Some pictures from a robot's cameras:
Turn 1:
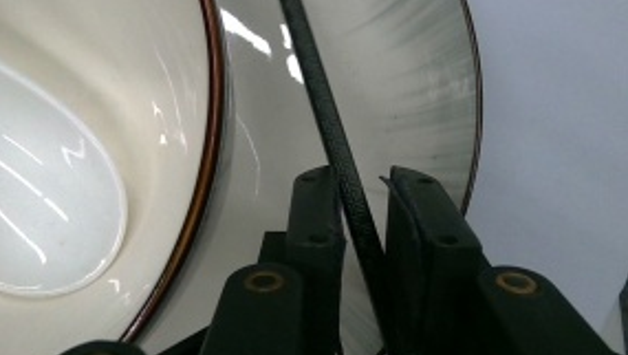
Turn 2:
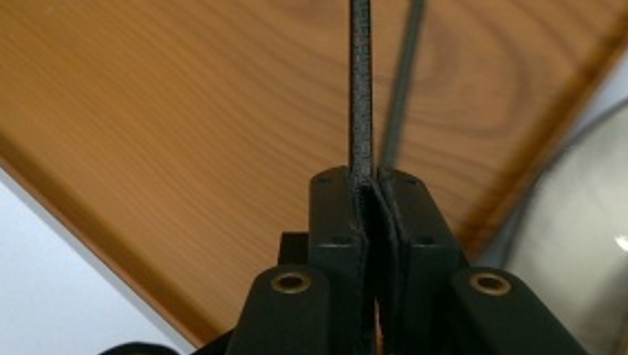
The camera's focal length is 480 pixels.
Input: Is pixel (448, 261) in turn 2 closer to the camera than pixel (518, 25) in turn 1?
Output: yes
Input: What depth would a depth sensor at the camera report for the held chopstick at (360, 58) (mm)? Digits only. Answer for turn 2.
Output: 112
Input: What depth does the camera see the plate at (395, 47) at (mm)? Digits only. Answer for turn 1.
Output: 128
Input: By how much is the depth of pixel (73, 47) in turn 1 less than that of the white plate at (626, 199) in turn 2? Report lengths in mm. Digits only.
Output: 29
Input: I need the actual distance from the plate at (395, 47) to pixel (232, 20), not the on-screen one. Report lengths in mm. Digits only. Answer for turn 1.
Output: 46
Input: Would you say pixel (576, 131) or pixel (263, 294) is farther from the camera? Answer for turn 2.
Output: pixel (576, 131)
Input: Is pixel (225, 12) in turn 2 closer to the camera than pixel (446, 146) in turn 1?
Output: no
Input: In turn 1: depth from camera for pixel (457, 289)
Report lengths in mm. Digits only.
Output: 75
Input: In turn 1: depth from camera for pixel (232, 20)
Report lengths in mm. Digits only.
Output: 136
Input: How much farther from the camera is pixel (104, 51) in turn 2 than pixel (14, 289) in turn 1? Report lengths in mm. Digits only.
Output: 77
